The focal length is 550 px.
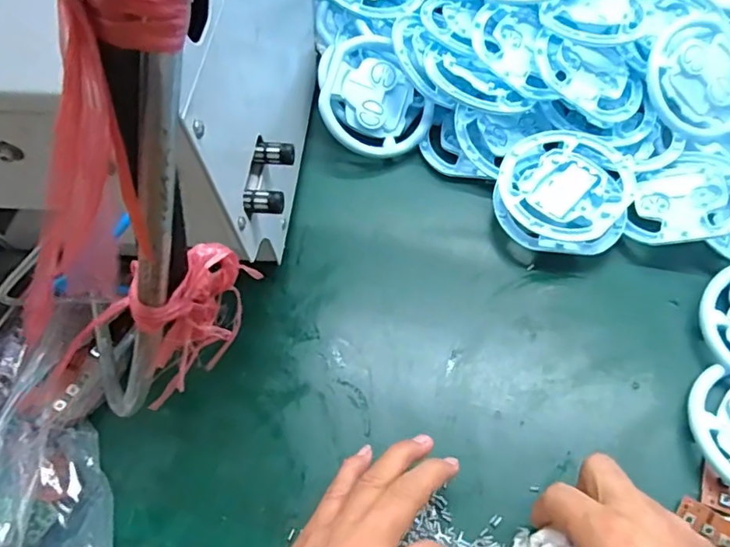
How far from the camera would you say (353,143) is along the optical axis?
487mm

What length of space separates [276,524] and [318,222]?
0.776 ft

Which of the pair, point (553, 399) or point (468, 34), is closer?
point (553, 399)

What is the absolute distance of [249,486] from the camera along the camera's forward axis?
368 mm

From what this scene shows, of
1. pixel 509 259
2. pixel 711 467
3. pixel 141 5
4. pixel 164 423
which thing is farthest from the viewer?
pixel 509 259

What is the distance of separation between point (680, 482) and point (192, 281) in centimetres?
34.1

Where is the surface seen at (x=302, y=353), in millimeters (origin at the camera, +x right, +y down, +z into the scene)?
(-46, 60, 416)

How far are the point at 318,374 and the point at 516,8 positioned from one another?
36.0cm

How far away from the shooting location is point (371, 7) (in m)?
0.499

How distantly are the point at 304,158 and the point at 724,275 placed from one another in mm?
359

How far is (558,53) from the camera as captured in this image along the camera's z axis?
45.6 centimetres

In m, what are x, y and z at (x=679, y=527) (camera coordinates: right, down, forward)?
(0.157, 0.127, 0.262)

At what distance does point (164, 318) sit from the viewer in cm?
17.4

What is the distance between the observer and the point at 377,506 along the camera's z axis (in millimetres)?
291

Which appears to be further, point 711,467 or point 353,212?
point 353,212

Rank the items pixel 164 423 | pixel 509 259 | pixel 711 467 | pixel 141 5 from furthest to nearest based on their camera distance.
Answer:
1. pixel 509 259
2. pixel 164 423
3. pixel 711 467
4. pixel 141 5

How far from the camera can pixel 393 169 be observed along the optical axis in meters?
0.502

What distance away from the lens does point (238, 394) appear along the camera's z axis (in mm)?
397

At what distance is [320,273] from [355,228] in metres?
0.053

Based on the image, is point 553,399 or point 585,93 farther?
point 585,93

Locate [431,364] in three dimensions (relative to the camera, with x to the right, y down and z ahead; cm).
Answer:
(5.0, 6.7, 40.1)

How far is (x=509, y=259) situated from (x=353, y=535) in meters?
0.251

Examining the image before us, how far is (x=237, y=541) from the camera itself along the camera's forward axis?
0.348 m
